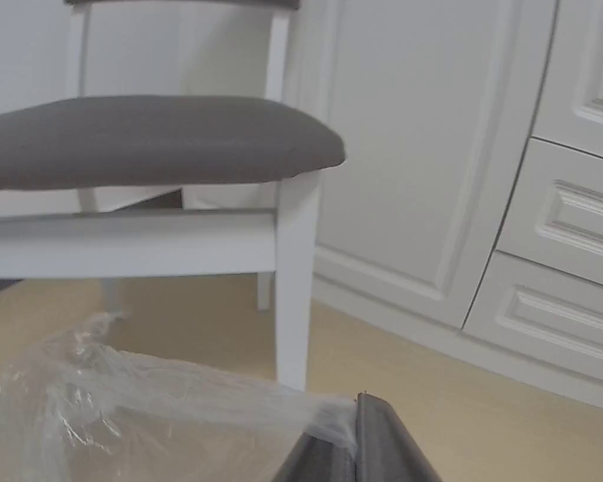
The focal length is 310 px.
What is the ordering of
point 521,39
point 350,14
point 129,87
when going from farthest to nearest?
point 129,87
point 350,14
point 521,39

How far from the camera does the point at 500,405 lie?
446 mm

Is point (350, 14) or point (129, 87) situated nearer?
point (350, 14)

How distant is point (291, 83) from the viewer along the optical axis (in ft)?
1.774

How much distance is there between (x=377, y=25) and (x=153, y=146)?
44.3cm

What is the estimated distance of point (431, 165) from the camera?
0.448m

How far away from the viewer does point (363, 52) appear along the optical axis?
0.443 m

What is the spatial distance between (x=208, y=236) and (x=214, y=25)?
64.3 centimetres

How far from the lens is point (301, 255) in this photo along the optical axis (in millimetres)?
202

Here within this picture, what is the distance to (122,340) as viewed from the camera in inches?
22.70

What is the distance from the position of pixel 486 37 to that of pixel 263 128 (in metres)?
0.393

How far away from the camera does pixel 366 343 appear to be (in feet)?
1.984

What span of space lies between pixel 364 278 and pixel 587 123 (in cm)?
46.9

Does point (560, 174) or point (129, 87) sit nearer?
point (560, 174)

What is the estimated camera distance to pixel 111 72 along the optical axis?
0.678m

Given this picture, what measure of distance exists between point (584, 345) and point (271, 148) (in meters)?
0.593

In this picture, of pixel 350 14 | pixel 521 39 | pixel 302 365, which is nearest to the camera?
pixel 302 365

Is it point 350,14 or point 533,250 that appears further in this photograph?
point 350,14

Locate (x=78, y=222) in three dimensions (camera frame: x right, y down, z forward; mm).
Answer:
(-135, -11, 167)

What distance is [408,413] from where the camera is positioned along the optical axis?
1.497ft

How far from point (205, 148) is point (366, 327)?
0.583m

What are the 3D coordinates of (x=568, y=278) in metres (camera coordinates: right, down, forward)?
(0.414, 0.061, 0.368)

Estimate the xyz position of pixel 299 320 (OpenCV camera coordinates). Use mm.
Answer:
(-2, 60, 229)
